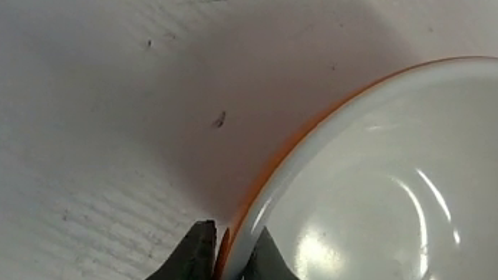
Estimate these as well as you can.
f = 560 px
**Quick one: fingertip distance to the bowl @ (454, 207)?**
7.7 cm

